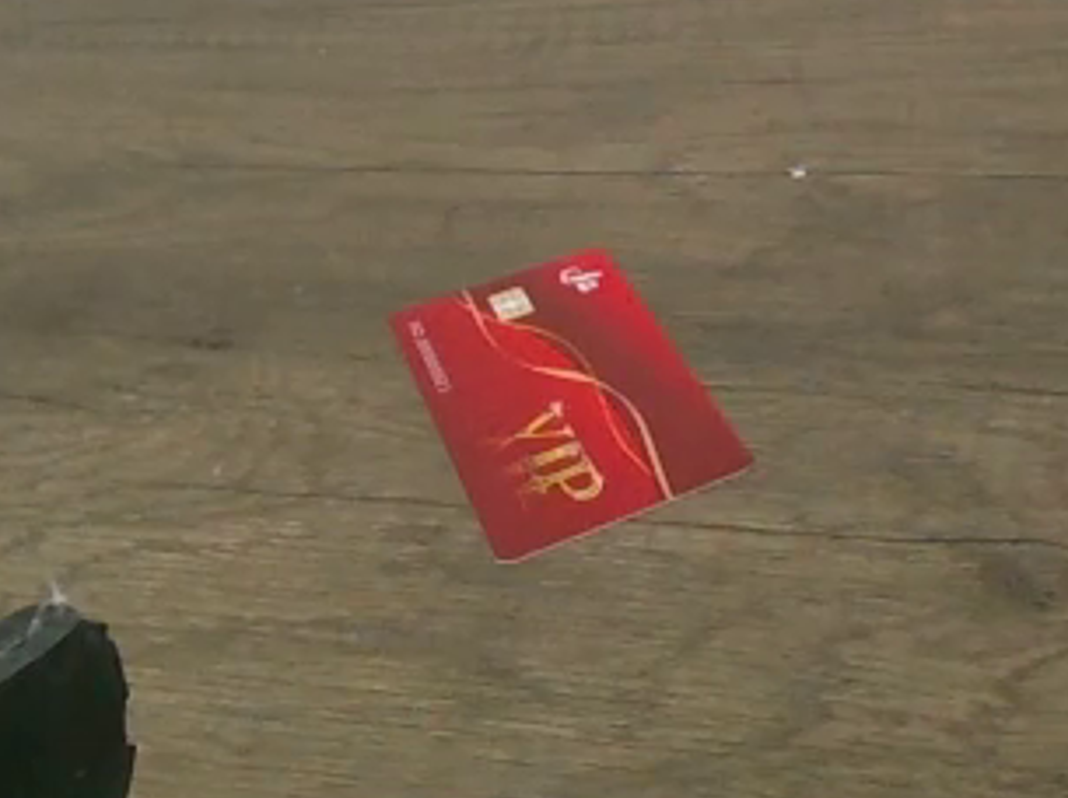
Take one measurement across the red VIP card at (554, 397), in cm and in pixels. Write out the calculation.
Real size ≈ 5.2 cm
Endpoints: (449, 446), (669, 346)
Size in pixels = √((669 - 449)² + (446 - 346)²) = 242 px
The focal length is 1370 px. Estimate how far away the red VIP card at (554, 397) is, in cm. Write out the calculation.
Depth = focal length × real size / size in pixels = 1370 × 5.2 / 242 = 29.4 cm
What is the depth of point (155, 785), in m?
0.220
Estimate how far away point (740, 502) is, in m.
0.264
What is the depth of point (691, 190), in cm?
35.6
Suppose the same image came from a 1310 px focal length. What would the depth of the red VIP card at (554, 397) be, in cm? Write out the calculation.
Depth = focal length × real size / size in pixels = 1310 × 5.2 / 242 = 28.1 cm
